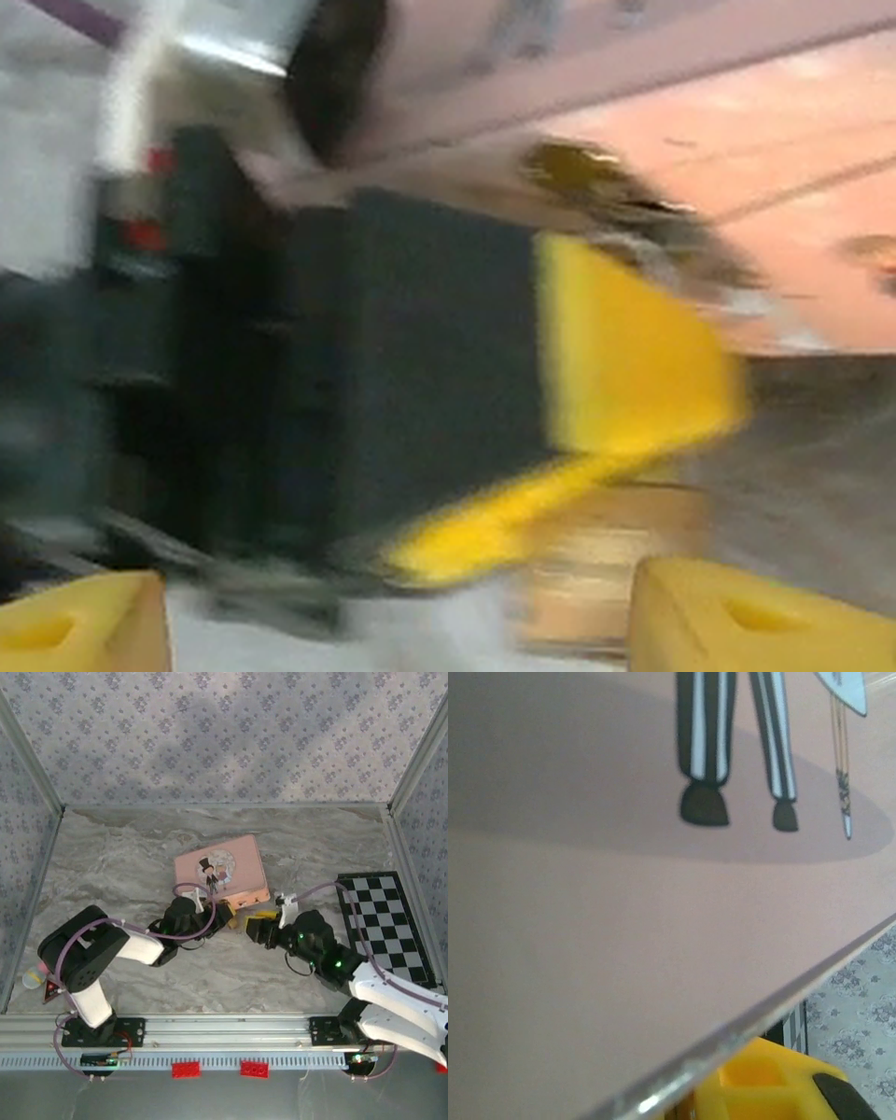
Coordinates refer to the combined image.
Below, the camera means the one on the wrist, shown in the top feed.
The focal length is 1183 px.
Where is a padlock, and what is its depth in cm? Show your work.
Location: (601, 579)
Endpoints: (540, 651), (662, 482)
Apparent size = √((662 − 540)² + (651 − 482)²) = 208 px
Physical size ≈ 3.2 cm
Depth = focal length × physical size / apparent size = 1183 × 3.2 / 208 = 18.2 cm
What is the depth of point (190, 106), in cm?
22.1
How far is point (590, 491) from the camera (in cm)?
18.6
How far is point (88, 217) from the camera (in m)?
0.181
